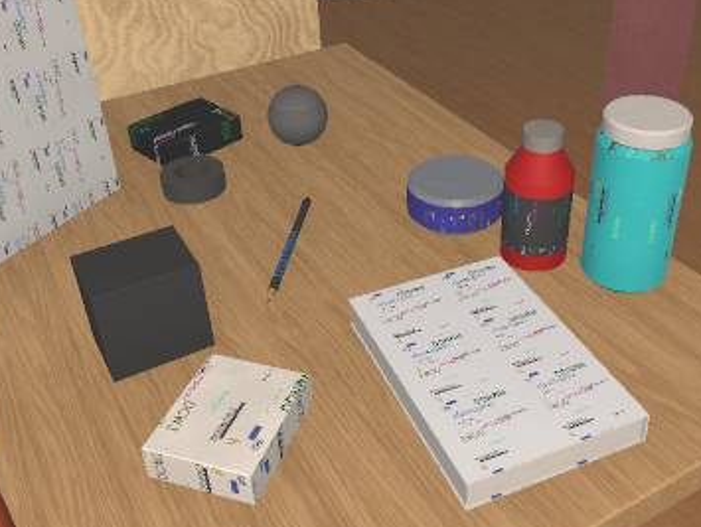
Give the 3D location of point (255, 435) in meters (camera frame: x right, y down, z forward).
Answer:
(-0.056, 0.102, 0.507)

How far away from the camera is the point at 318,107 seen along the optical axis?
32.44 inches

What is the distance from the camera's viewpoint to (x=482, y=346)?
0.563 m

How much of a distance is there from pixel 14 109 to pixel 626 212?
480mm

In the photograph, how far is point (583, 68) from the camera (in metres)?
2.699

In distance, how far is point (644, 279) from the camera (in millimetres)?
621

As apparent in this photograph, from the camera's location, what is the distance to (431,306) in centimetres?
59.9

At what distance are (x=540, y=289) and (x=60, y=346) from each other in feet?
1.181

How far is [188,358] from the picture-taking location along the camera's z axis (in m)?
0.605

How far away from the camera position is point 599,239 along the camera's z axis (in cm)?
61.7

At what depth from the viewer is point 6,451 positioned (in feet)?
1.787

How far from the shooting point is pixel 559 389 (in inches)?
20.70

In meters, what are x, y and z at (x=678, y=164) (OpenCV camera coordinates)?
(0.226, -0.068, 0.567)

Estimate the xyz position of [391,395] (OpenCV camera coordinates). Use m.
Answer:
(0.028, 0.088, 0.563)

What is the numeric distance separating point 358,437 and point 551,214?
230mm

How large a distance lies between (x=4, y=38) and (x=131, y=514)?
379 millimetres

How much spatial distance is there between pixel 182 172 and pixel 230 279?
0.553ft
